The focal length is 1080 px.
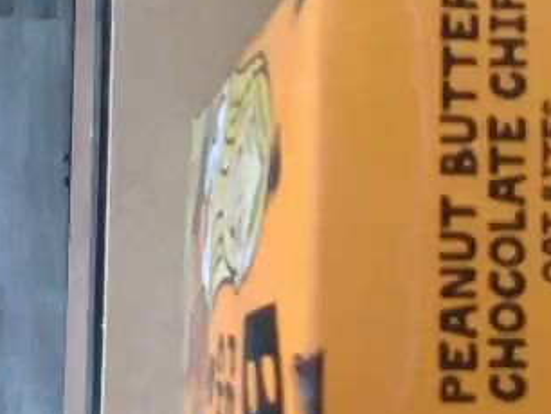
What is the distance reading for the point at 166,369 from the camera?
0.263m

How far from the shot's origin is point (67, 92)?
97.8 centimetres

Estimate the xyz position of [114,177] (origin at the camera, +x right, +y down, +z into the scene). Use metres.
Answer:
(-0.040, -0.007, 0.264)

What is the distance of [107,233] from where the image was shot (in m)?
0.264

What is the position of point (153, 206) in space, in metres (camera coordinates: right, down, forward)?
(-0.030, 0.000, 0.265)

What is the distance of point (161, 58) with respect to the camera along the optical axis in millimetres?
268

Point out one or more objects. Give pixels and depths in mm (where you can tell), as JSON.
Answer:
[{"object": "tan shelf board", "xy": [150, 157], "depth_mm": 266}, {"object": "orange box", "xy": [472, 281]}]

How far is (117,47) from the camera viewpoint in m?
0.266

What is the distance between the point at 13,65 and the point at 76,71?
0.094m

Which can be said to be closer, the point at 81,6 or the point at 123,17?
the point at 123,17

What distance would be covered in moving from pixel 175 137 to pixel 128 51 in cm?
2.5

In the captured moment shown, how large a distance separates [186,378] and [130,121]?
64mm

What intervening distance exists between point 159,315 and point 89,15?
683mm

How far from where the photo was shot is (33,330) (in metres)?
0.956

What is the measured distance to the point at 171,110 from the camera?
0.879 ft

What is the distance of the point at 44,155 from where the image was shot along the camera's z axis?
0.969 meters

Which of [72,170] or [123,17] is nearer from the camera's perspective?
[123,17]
